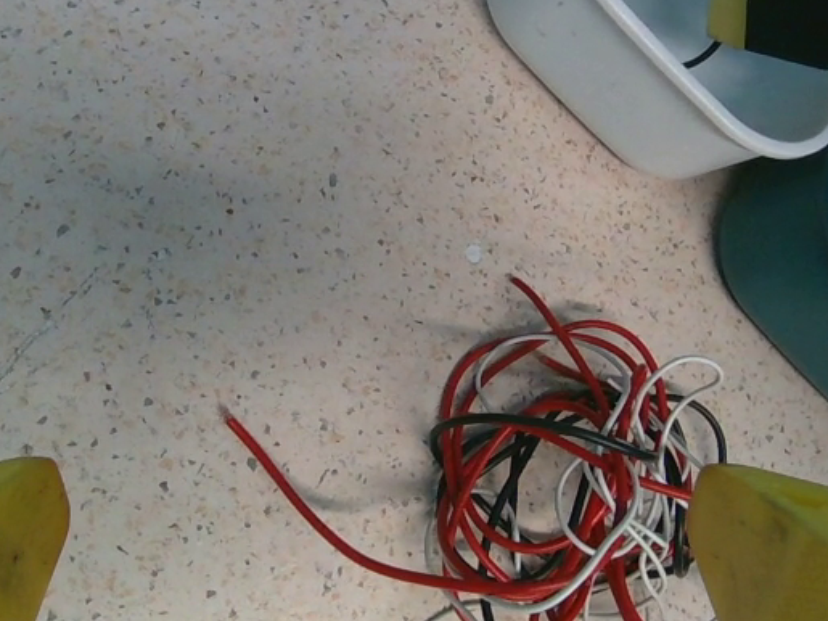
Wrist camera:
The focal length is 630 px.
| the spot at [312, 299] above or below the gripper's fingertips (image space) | Above |
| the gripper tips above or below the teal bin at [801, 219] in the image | Below |
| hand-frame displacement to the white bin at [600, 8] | 3.2 inches to the right, then 2.1 inches up, then 7.0 inches forward |
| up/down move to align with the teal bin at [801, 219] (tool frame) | 0.9 inches down |
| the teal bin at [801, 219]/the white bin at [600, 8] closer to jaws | The white bin |
